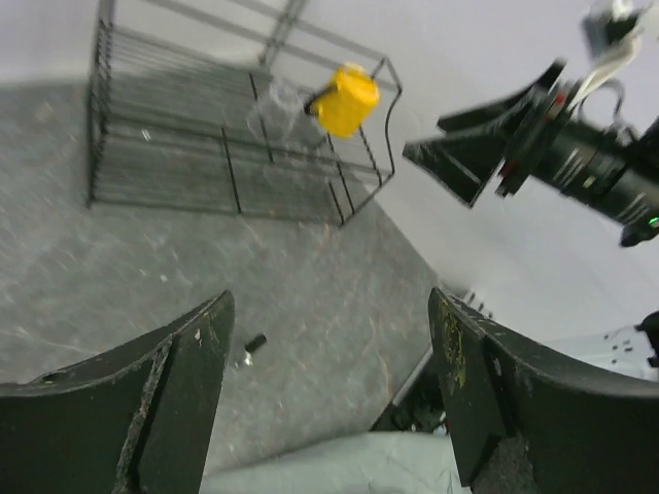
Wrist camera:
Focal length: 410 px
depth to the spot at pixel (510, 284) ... 84.7 cm
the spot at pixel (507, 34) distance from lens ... 67.8 cm
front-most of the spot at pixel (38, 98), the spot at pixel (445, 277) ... The spot at pixel (38, 98)
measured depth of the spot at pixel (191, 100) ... 73.8 cm
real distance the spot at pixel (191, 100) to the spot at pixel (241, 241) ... 30.1 cm
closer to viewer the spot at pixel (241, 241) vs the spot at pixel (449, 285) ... The spot at pixel (241, 241)
